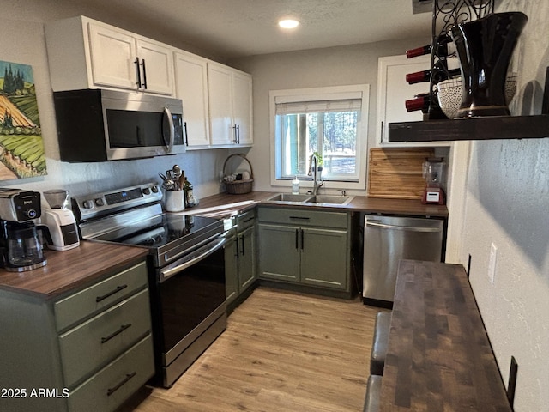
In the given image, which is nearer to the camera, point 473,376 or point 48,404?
point 473,376

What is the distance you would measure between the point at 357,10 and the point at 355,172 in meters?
1.59

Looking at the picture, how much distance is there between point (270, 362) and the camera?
8.13 ft

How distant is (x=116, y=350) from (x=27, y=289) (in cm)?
58

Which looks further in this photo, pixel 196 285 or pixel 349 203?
pixel 349 203

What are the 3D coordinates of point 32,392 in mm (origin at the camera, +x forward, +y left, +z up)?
(1695, 1136, -875)

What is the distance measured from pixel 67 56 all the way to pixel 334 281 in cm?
263

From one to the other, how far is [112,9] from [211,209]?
1.61 meters

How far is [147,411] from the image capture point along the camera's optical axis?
2.05 m

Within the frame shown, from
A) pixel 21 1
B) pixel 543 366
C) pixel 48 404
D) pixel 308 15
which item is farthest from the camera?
pixel 308 15

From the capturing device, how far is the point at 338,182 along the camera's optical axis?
3760 millimetres

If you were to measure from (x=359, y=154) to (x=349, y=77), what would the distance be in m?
0.75

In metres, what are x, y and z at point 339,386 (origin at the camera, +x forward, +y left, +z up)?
(2.23, -0.40, -1.12)

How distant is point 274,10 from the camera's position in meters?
2.45

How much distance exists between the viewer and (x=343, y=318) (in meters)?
3.05

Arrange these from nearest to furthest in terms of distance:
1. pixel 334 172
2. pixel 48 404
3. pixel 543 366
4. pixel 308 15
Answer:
pixel 543 366 < pixel 48 404 < pixel 308 15 < pixel 334 172

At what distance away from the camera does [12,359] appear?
5.62ft

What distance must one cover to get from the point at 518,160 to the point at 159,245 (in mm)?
1755

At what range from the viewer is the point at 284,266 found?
3.46 meters

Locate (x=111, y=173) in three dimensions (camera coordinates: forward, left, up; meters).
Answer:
(2.59, 1.16, 0.23)

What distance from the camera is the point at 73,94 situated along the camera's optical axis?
2.09 metres

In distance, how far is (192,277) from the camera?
2.37 meters

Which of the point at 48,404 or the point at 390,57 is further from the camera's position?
the point at 390,57
